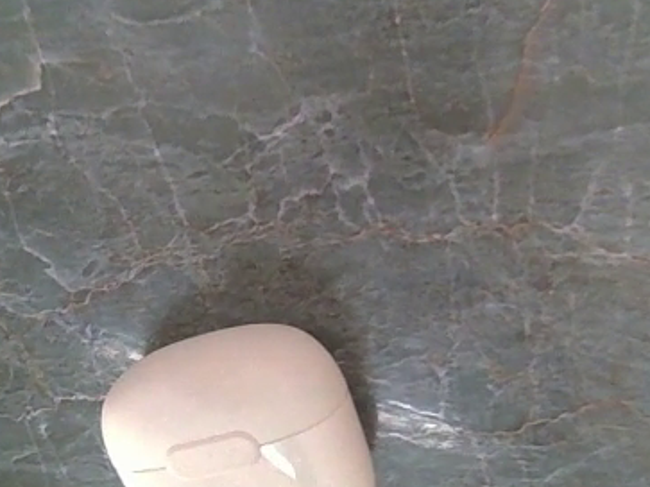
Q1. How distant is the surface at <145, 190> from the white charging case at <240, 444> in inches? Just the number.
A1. 1.9

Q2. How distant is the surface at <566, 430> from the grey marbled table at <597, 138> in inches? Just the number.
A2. 2.2

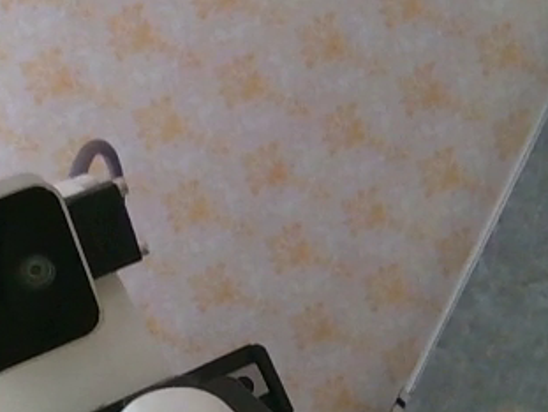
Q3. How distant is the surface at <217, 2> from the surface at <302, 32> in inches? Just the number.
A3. 3.7

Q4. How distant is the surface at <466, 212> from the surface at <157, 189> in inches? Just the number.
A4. 13.8

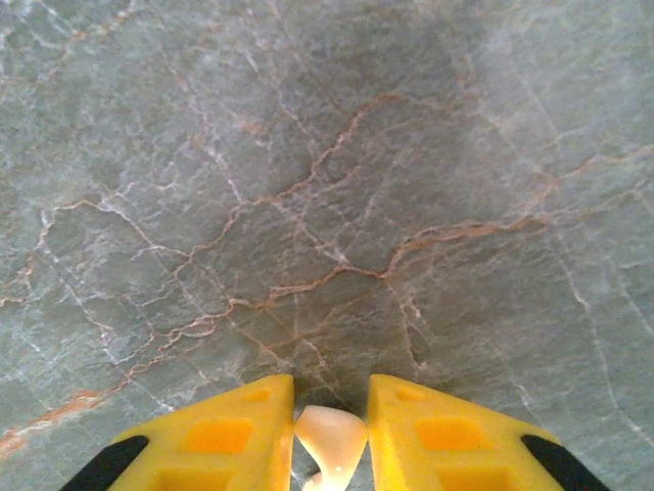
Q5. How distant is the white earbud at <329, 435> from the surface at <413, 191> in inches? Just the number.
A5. 2.2

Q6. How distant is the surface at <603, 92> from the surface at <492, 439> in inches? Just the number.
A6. 2.3

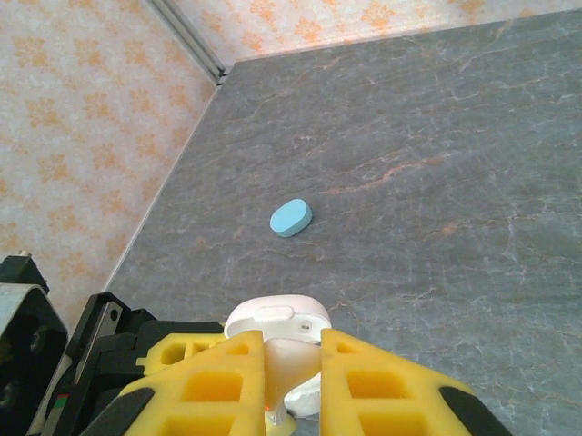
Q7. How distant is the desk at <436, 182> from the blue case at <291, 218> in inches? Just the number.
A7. 7.6

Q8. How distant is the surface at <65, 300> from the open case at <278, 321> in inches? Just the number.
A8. 27.3

